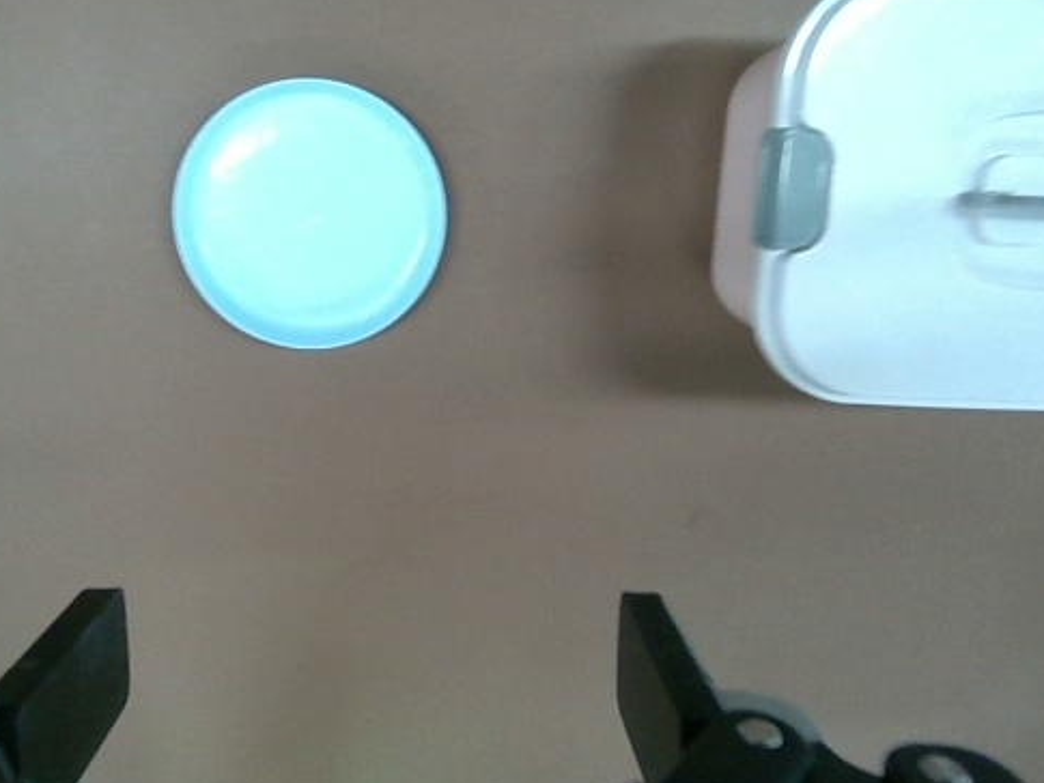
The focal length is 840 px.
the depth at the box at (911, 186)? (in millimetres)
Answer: The box at (911, 186) sits 450 mm from the camera.
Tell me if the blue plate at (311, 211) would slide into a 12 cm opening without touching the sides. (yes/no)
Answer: No
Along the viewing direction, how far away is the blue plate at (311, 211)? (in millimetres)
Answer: From the lens, the blue plate at (311, 211) is about 585 mm away.
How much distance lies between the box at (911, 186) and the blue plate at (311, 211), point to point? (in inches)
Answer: The Euclidean distance from the box at (911, 186) to the blue plate at (311, 211) measures 14.6 in.
